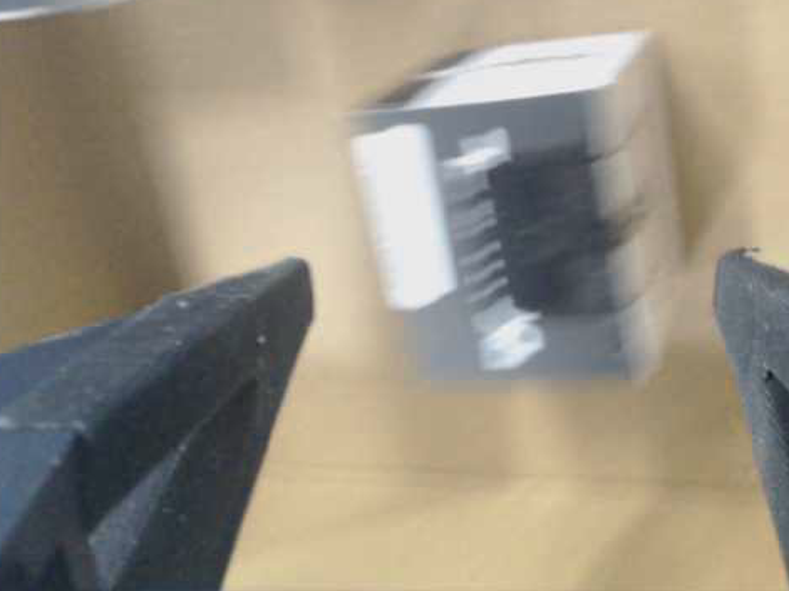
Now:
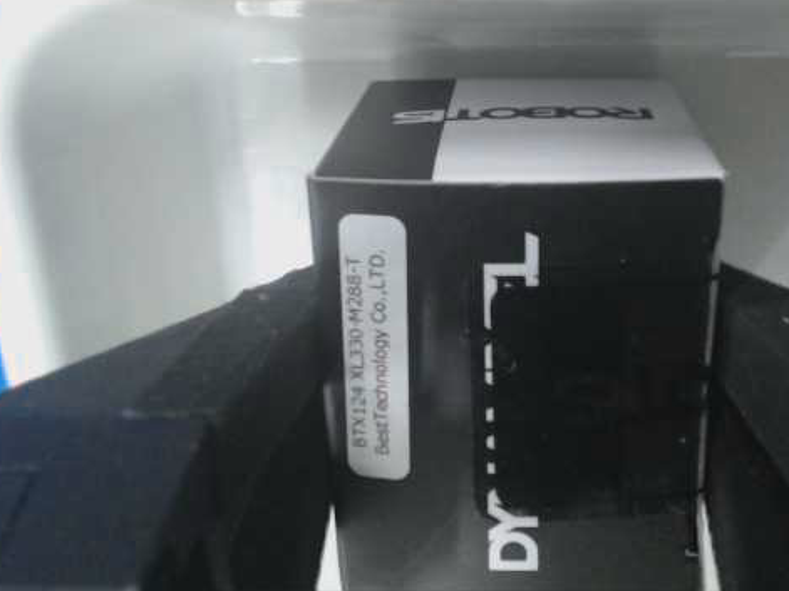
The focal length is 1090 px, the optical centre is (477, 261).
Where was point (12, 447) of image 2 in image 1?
on the gripper
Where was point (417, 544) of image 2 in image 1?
out of view
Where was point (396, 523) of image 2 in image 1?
out of view
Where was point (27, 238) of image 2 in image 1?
out of view
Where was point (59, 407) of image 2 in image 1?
on the gripper
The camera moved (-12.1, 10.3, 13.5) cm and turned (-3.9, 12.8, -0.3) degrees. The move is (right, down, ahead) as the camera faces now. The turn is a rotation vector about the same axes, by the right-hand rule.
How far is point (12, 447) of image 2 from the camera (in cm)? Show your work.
In image 1: it moves with the camera, so can't triangulate
Depth by eye ≈ 8.7 cm
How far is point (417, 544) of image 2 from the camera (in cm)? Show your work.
In image 1: out of view, so can't triangulate
Depth by eye ≈ 13.9 cm
